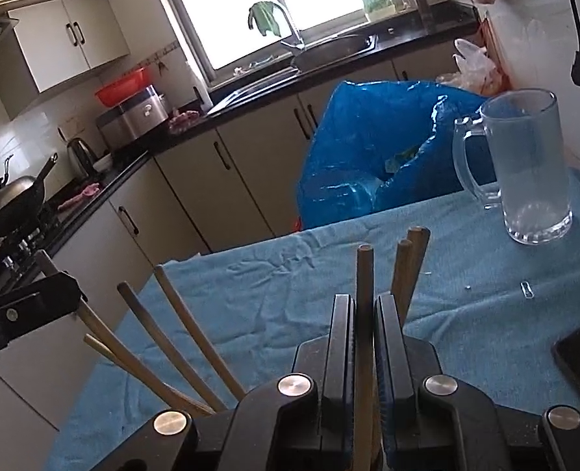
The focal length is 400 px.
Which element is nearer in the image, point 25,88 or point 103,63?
point 25,88

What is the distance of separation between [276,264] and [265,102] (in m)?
1.036

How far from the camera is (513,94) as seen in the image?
0.346m

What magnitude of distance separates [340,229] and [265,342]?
201 millimetres

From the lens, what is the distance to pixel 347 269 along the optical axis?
1.585ft

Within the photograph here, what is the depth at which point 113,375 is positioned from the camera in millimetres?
513

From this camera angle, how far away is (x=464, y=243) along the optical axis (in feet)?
1.384

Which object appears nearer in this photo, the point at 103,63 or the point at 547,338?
the point at 547,338

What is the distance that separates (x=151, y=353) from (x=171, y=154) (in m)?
1.295

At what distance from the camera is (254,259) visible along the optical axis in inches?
23.58

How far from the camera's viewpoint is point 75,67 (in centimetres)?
160.5

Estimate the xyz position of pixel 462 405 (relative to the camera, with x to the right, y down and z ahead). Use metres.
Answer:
(0.032, 0.034, 0.067)

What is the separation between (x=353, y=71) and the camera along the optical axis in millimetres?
1313

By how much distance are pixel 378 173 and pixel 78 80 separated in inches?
69.02

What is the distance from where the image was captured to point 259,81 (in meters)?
1.786

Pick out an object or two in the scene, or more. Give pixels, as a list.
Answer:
- wooden chopstick [362, 273]
- glass mug [530, 169]

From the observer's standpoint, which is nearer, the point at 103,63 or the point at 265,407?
the point at 265,407

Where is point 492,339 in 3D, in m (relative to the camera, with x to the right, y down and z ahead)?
(0.172, 0.094, 0.307)
